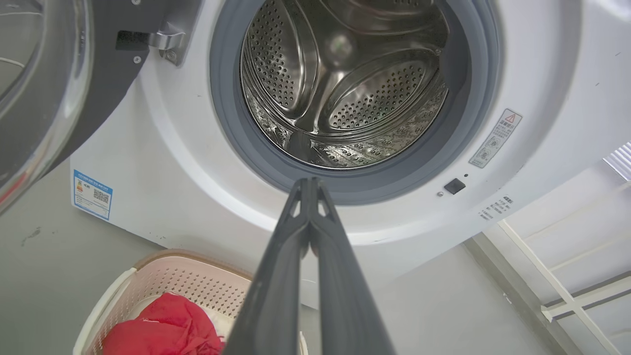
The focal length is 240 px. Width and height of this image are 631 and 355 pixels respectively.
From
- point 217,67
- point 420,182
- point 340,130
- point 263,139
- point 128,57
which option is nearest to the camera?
point 128,57

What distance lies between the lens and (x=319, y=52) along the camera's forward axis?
2.032 feet

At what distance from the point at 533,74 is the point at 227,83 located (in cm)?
35.5

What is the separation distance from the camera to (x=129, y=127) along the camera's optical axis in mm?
328

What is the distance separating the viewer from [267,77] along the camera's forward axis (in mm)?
685

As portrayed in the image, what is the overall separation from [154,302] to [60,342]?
0.13 m

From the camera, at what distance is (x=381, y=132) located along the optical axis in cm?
72.2

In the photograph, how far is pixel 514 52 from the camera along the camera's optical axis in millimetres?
249

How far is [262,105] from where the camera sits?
70.8 centimetres

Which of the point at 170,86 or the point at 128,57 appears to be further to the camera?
the point at 170,86

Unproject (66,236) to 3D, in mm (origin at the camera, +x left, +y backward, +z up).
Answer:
(454, -428, -118)

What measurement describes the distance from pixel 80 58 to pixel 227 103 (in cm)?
19.6

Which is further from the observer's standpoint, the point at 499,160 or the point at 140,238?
the point at 140,238

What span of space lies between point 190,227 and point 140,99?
0.795ft

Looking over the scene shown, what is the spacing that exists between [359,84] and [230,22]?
1.548 ft

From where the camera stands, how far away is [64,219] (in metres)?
0.44

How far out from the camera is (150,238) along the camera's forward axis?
0.48 metres

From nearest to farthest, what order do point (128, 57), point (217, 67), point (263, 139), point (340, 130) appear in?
1. point (128, 57)
2. point (217, 67)
3. point (263, 139)
4. point (340, 130)

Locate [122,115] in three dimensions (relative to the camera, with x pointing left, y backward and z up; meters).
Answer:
(0.255, -0.317, 0.076)

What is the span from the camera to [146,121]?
319 millimetres

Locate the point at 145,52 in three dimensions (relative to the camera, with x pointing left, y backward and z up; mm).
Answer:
(167, -235, 120)

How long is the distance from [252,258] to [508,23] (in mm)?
520

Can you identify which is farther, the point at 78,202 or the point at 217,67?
the point at 78,202
